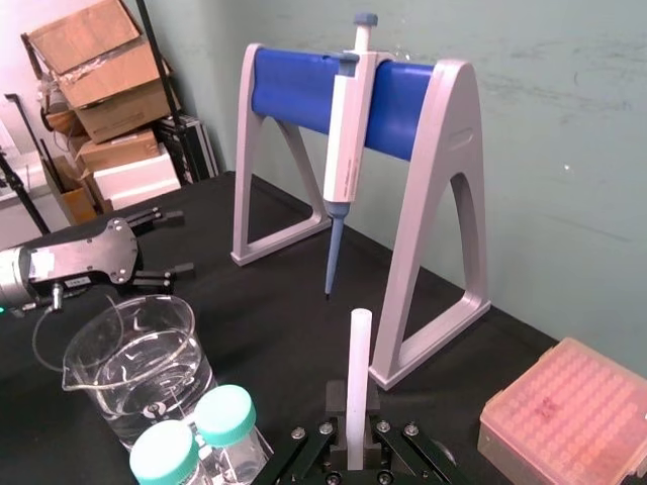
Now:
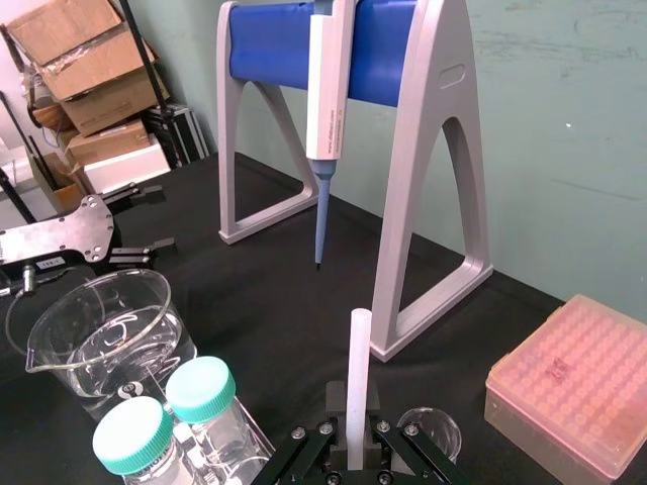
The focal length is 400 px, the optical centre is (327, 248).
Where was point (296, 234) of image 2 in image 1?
[305, 260]
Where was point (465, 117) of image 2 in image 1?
[470, 173]
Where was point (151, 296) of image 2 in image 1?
[175, 320]
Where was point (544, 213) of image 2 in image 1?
[541, 247]
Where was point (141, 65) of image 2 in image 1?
[156, 77]
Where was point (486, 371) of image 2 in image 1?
[481, 406]
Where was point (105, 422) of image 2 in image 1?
[139, 444]
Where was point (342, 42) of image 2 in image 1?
[362, 100]
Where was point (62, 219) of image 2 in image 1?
[89, 241]
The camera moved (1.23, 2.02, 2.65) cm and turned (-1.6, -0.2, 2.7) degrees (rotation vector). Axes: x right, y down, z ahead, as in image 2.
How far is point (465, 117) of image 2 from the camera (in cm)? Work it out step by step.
In image 1: (470, 173)
Lens distortion: small
Without the rotation = (470, 173) rotated by (1.6, 0.2, -2.7) degrees = (468, 155)
Shift in y = 155 - 117 = 38 px
Pixels from centre = 155 - 248 = -93 px
Depth = (focal length * move down - pixels from centre * move ahead) / shift = (400 * 2.02 - (-93) * 2.65) / 38 = (808 - (-246.45)) / 38 = 1054.45 / 38 = 27.7 cm
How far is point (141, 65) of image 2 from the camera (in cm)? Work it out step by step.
In image 1: (156, 77)
Lens distortion: small
Without the rotation = (156, 77) rotated by (1.6, 0.2, -2.7) degrees = (147, 72)
Shift in y = 72 - 65 = 7 px, too small to triangulate
Depth by eye ≈ 152.4 cm
